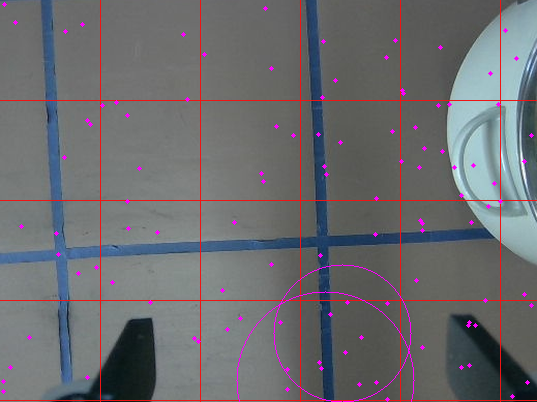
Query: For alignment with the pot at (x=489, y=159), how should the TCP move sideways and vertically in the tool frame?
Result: right: 14.2 centimeters and up: 3.8 centimeters
